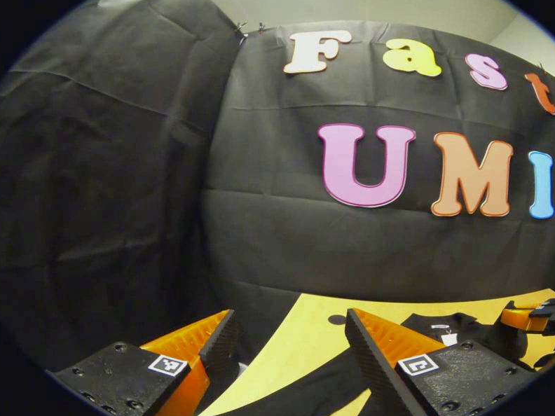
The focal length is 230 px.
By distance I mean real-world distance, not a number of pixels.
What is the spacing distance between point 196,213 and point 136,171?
361mm

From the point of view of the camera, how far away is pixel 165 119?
0.536 metres

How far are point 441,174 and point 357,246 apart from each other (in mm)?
376

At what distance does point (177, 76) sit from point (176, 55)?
3.62 inches

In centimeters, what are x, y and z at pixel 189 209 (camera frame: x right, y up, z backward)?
(-30.2, -0.7, -71.8)

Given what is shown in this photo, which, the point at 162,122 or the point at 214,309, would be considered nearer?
the point at 162,122

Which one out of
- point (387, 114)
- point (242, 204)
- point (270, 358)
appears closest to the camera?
point (270, 358)

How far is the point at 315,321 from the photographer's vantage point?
0.477 metres

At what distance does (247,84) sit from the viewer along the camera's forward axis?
2.639 feet

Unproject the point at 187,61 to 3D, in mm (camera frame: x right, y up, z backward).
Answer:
(-316, 554, -547)

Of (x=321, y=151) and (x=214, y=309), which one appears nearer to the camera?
(x=321, y=151)

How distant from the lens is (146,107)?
456 mm

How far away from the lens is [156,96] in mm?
479

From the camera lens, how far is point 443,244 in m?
0.548

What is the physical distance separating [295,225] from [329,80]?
61.2 centimetres

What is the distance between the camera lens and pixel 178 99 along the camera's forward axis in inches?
22.25

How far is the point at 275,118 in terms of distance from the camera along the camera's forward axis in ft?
2.495

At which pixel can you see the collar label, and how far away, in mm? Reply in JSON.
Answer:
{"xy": [443, 330], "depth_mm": 329}
